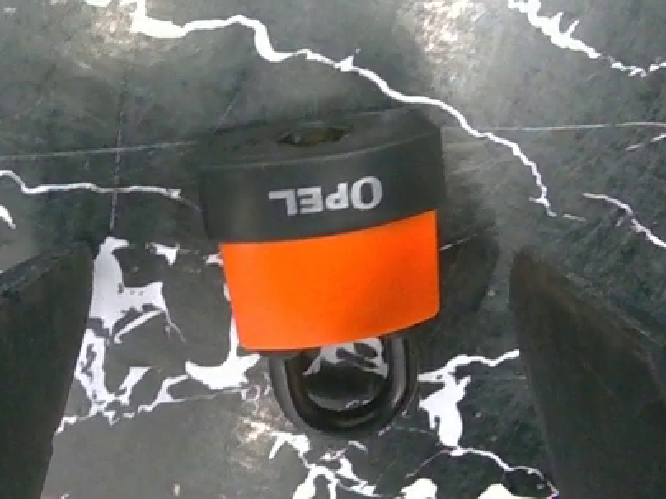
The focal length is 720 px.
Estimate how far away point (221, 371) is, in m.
0.162
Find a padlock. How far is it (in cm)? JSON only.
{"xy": [318, 186], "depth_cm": 12.7}
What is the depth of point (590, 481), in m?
0.104
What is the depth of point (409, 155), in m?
0.130
